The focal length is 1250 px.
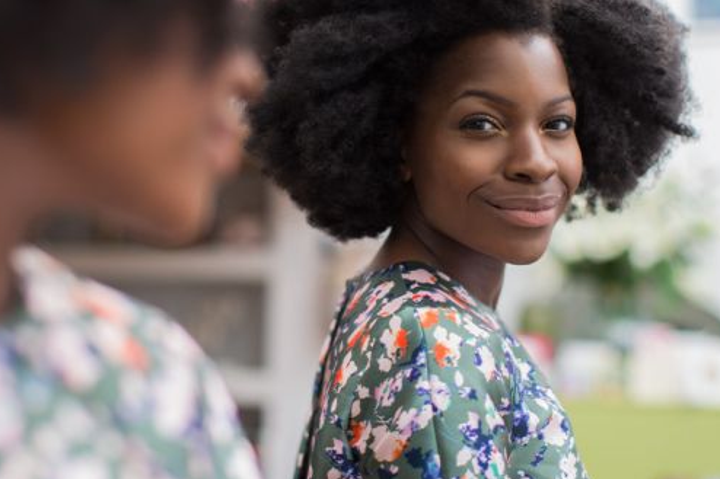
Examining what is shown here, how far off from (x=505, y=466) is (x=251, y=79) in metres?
0.51

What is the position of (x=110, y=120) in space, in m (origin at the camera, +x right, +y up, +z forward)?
(-0.14, 0.07, 0.72)

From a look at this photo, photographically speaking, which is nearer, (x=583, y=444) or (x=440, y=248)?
(x=440, y=248)

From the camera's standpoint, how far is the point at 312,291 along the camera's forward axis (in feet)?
12.7

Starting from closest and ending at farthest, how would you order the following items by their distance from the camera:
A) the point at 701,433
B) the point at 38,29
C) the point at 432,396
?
the point at 38,29 < the point at 432,396 < the point at 701,433

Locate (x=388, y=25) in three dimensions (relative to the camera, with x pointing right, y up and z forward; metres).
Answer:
(0.03, 0.22, 1.30)

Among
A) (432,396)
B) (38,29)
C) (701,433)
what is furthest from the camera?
(701,433)

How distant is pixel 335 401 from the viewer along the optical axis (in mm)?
1251

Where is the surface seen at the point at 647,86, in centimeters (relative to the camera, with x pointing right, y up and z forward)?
(34, 18, 148)

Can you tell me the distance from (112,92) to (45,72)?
0.05 metres

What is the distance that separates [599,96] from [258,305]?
257 cm

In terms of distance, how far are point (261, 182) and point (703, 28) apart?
162cm

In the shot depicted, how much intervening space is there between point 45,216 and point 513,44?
0.61 metres

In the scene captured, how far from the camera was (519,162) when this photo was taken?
4.09 ft

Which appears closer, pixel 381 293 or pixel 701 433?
pixel 381 293

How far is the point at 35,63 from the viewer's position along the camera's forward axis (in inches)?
26.1

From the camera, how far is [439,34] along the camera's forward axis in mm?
1295

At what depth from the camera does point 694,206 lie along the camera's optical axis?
399 cm

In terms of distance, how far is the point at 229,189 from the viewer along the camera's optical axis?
12.9 feet

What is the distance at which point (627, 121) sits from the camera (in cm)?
151

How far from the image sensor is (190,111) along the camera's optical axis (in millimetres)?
747

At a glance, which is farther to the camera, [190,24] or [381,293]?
[381,293]

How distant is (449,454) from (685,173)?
3.14 meters
